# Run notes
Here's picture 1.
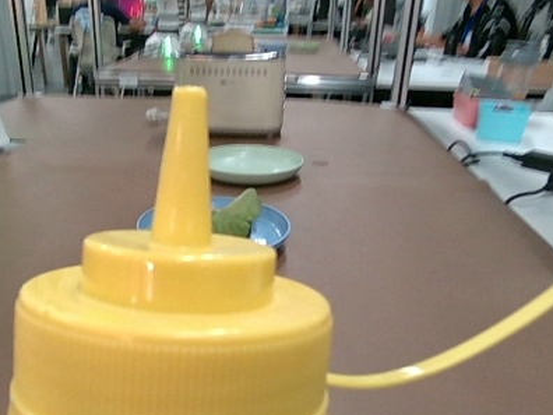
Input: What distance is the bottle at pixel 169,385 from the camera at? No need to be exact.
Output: 3 in from the camera.
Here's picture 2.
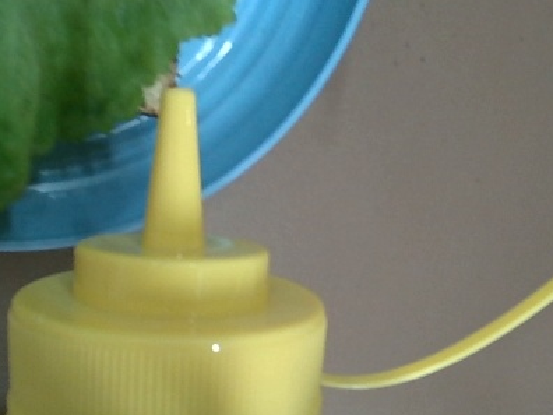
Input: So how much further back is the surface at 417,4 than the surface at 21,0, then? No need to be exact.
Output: About 4 in further away.
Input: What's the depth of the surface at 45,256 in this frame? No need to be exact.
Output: It's about 7 in away.
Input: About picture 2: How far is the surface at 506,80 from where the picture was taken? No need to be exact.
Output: 10 in from the camera.
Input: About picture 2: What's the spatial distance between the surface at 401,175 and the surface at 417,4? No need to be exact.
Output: roughly 3 in
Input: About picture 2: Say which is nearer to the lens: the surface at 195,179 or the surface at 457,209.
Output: Pretty sure it's the surface at 195,179.
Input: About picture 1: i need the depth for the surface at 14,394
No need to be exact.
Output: Estimated at 3 in.
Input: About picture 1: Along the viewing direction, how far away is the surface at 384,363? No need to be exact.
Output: Its depth is about 19 in.
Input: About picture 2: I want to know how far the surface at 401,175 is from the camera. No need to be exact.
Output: Depth: 10 in.
